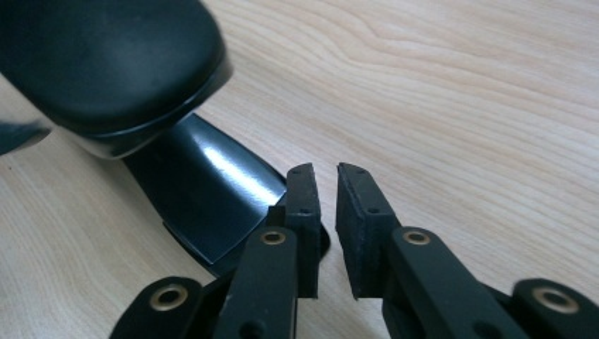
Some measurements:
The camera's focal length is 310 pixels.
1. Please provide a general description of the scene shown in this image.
The jaws of a black gripper extend from the bottom edge over a surface with a pale wood-grain pattern. On the left is a glossy black object with a rounded upper part and a flat, tapering lower part, which reflects a bright highlight. Part of another dark item is visible at the left edge.
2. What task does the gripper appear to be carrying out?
Possibly approaching the black object; the exact task is unclear.
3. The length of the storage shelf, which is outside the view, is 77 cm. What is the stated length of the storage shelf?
77 cm
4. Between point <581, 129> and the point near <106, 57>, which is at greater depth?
Point <581, 129>
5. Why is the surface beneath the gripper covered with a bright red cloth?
The surface is not covered with a red cloth; it has a bare, pale wood-grain finish.
